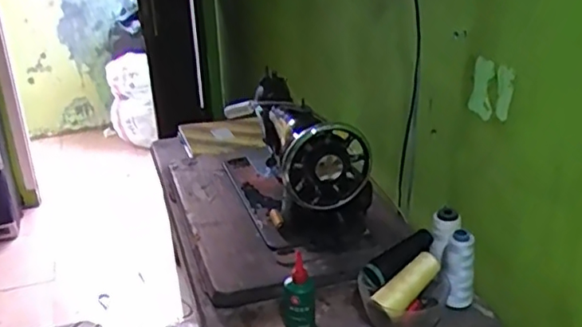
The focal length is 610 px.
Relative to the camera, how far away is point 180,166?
1336 mm

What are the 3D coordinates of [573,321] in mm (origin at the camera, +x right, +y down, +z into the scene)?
(359, 200, 773)

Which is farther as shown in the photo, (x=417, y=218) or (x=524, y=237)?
(x=417, y=218)

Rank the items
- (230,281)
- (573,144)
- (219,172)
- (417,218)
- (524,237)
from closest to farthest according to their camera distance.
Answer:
(573,144)
(524,237)
(230,281)
(417,218)
(219,172)

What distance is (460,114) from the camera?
3.196 ft

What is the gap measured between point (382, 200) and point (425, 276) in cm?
34.5

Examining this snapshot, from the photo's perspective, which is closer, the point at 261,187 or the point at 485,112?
the point at 485,112

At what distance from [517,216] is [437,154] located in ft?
0.726

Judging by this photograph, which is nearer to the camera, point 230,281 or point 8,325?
point 230,281

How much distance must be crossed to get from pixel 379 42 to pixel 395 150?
232 millimetres

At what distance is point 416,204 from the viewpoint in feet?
3.623

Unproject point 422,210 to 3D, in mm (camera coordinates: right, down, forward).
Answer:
(236, 85, 1088)

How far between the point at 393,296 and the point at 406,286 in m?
0.024

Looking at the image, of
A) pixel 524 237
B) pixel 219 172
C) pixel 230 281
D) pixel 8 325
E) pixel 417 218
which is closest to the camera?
pixel 524 237

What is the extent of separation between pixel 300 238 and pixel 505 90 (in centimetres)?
40.4

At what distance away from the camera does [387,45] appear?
125.3cm

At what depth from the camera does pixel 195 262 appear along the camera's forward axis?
1.000 m

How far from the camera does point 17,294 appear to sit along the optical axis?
2.397m

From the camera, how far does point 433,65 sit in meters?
0.997

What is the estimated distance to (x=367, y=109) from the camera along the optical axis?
4.307ft

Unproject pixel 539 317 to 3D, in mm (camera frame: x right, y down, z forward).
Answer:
(333, 207, 817)

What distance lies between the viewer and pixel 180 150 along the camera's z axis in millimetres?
1427

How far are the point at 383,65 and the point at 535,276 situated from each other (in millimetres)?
594
